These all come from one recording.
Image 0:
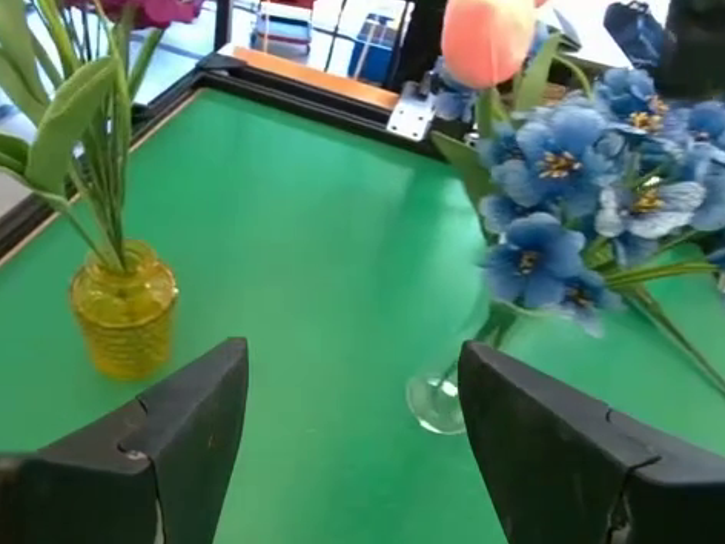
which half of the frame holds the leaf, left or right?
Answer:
left
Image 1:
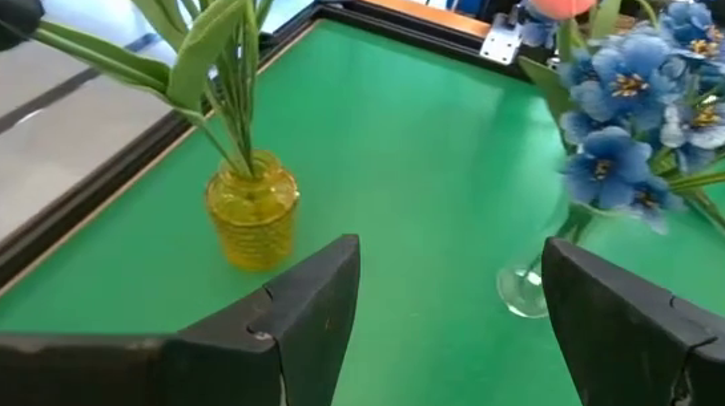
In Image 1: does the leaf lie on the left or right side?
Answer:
left
